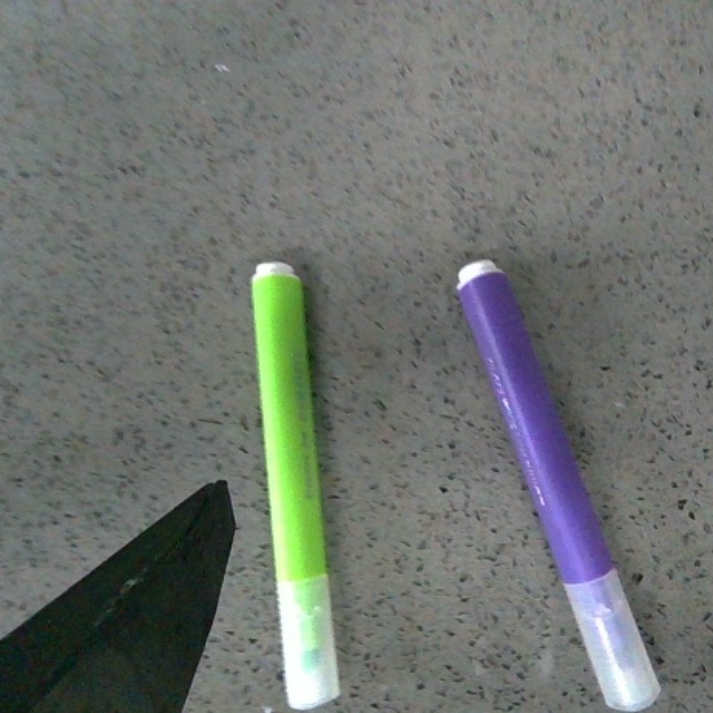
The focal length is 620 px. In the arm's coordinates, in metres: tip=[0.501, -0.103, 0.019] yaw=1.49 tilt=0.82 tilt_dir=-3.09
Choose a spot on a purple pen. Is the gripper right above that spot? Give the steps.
Purple pen: at (618, 652)
Spot straight below the gripper: (482, 533)
Error right in the image ≈ 0.036 m
Error up in the image ≈ -0.031 m
Image right, in the arm's axes = (cos(yaw), sin(yaw)) = (cos(1.49), sin(1.49)) = (0.081, 0.997)
Image up, in the arm's axes = (-sin(yaw), cos(yaw)) = (-0.997, 0.081)
Move = error right × image right + error up × image up = 0.036 × (0.081, 0.997) + (-0.031) × (-0.997, 0.081) = (0.034, 0.033) m
Goal = tip + move = (0.501, -0.103) + (0.034, 0.033) = (0.535, -0.070) m
Distance to move = √(0.034² + 0.033²) = 0.047 m
Lined up (within 0.02 m)? 0.047 ≥ 0.02, so no
